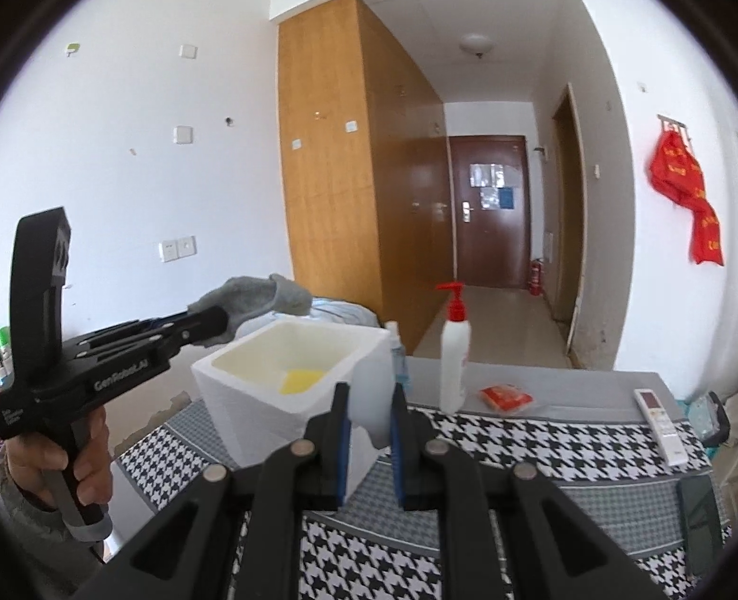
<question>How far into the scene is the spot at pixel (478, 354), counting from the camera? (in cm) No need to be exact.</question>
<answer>It's 205 cm away.</answer>
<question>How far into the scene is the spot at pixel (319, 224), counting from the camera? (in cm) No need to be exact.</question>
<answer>It's 160 cm away.</answer>
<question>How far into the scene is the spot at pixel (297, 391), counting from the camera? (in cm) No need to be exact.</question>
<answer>It's 34 cm away.</answer>
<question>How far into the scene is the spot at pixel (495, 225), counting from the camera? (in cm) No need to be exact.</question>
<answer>It's 345 cm away.</answer>
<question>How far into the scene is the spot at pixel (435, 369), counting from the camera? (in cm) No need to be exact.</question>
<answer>It's 55 cm away.</answer>
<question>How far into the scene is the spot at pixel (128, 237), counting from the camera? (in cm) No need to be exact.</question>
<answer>It's 82 cm away.</answer>
